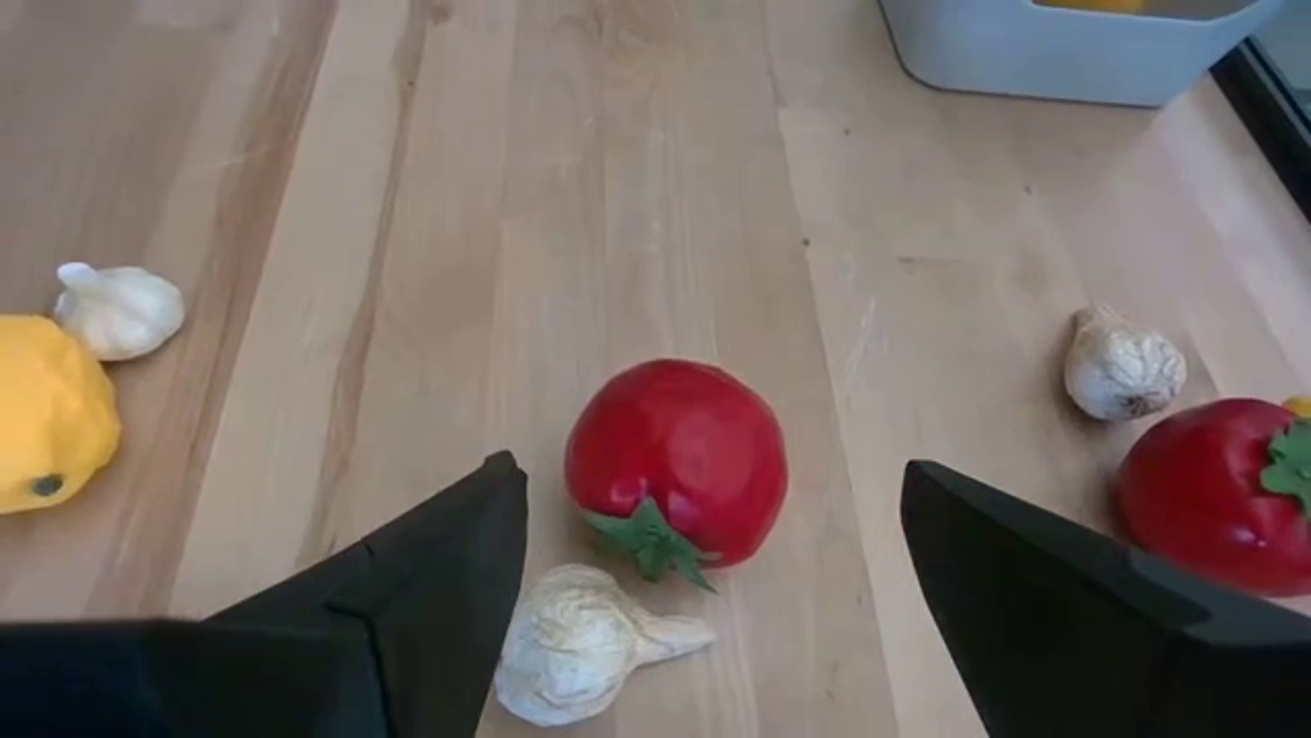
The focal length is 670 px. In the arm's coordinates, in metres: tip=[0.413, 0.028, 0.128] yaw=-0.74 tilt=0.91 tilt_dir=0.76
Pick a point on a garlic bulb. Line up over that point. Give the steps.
Garlic bulb: pixel (584, 640)
Spot straight below the gripper: (661, 624)
Offset right in the picture ≈ -0.023 m
Offset up in the picture ≈ -0.009 m
Picture right, in the arm's axes = (cos(yaw), sin(yaw)) = (cos(-0.74), sin(-0.74)) = (0.738, -0.674)
Picture up, in the arm's axes = (-sin(yaw), cos(yaw)) = (0.674, 0.738)
Move = offset right · picture right + offset up · picture up = -0.023 · (0.738, -0.674) + (-0.009) · (0.674, 0.738) = (-0.023, 0.009) m
New position = tip + move = (0.413, 0.028) + (-0.023, 0.009) = (0.390, 0.037) m
Length of the move = √((-0.023)² + 0.009²) = 0.025 m
Lined up before the move (within 0.02 m)? 0.025 ≥ 0.02, so no
